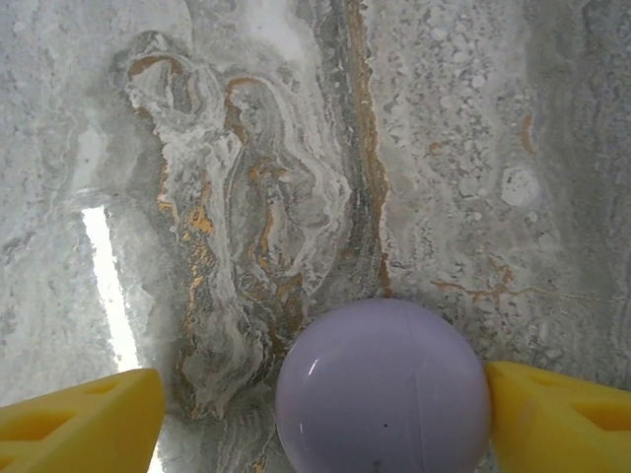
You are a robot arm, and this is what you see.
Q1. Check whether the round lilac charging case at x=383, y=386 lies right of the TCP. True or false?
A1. true

